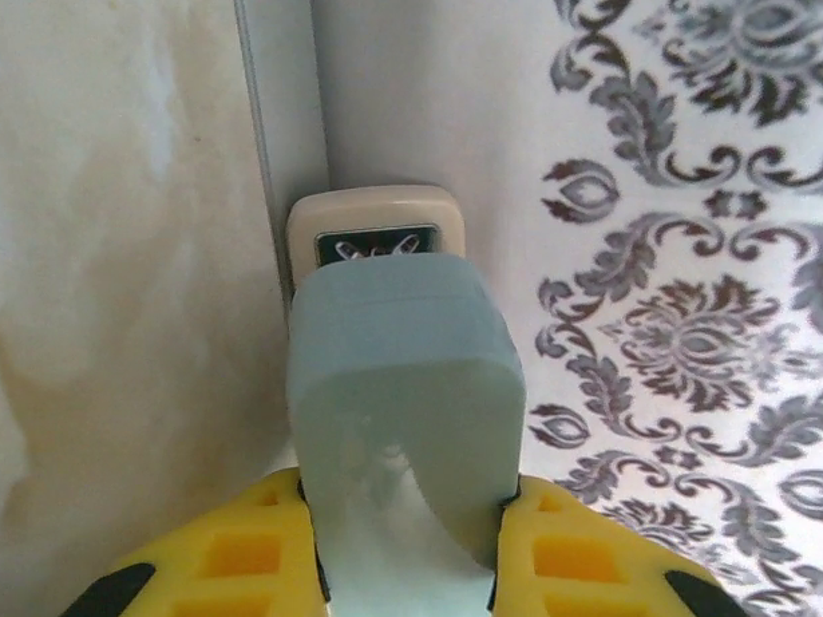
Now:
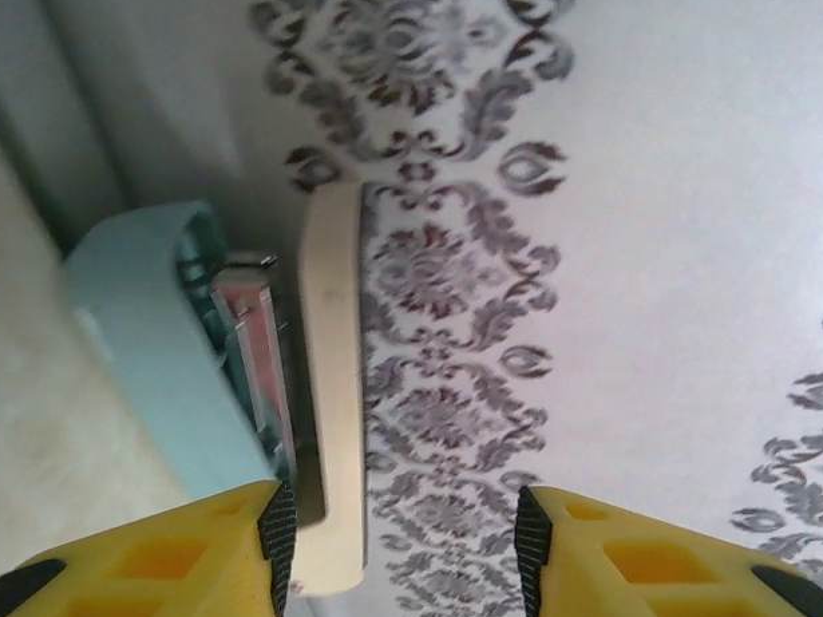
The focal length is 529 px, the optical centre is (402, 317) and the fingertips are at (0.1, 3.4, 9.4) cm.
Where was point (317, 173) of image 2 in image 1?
[585, 194]
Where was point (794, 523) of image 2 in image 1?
out of view
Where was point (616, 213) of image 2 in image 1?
out of view
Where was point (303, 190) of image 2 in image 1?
[556, 215]
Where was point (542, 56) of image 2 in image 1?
out of view
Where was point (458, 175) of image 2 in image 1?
[801, 215]
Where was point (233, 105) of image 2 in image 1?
[498, 99]
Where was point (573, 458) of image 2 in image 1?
out of view
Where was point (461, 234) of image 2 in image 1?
[776, 298]
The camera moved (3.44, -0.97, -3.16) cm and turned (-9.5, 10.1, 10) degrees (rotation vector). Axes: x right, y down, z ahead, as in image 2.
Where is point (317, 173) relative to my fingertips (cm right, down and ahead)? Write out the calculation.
Same point in image 1: (585, 194)
Lens distortion: small
With the camera's turn undone = (585, 194) rotated by (9.5, -10.1, -10) degrees = (461, 81)
Disparity in x = 461 - 317 = 144 px
Pixels from centre = 461 - 402 = 59 px
Depth = (focal length · move right - pixels from centre · move ahead) / disparity = (529 · 3.44 - 59 · (-3.16)) / 144 = (1819.76 - (-186.44)) / 144 = 2006.2 / 144 = 13.9 cm
Right of the camera = (x - centre x) · depth / focal length = (317 - 402) · 13.9 / 529 = -2.2 cm
Down from the camera = (y - centre y) · depth / focal length = (173 - 317) · 13.9 / 529 = -3.8 cm
Offset = (right, down, depth) - fingertips = (-2.2, -3.8, 13.9) - (0.1, 3.4, 9.4) = (-2.3, -7.2, 4.5) cm
Between the fingers? no
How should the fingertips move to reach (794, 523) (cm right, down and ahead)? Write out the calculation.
Same point in image 1: out of view, so can't triangulate
Depth ≈ 16.4 cm
Right of the camera ≈ 12.4 cm
Down from the camera ≈ 6.5 cm
Offset = (right, down, depth) - fingertips = (12.4, 6.5, 16.4) - (0.1, 3.4, 9.4) = (12.3, 3.1, 7.0) cm
Between the fingers? no
